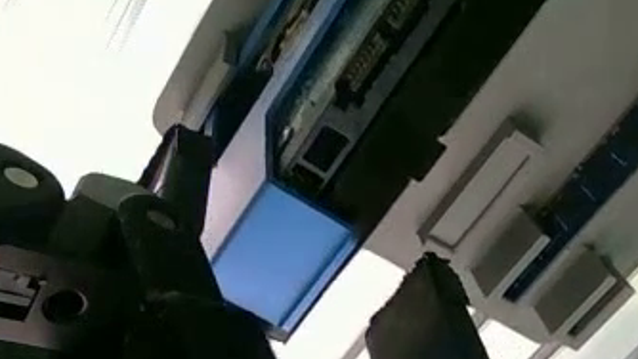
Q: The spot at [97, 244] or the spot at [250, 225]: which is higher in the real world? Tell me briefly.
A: The spot at [97, 244] is higher.
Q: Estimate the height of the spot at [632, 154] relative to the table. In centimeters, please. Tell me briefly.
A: It's 2.8 cm up.
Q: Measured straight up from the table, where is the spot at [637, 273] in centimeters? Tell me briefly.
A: Its height is 0.0 cm.
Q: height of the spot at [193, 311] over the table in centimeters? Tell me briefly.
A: It's 21.4 cm up.
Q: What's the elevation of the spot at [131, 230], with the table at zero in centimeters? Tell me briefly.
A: It's 19.4 cm up.
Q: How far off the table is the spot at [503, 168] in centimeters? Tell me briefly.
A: It's 1.6 cm up.
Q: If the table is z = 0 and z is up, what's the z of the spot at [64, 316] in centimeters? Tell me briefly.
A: It's 20.3 cm up.
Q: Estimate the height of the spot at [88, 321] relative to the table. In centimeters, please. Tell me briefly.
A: It's 20.4 cm up.
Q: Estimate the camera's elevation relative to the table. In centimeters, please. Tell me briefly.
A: The camera is at 29.0 cm.
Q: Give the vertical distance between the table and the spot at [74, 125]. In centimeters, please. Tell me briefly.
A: It's 0.0 cm up.
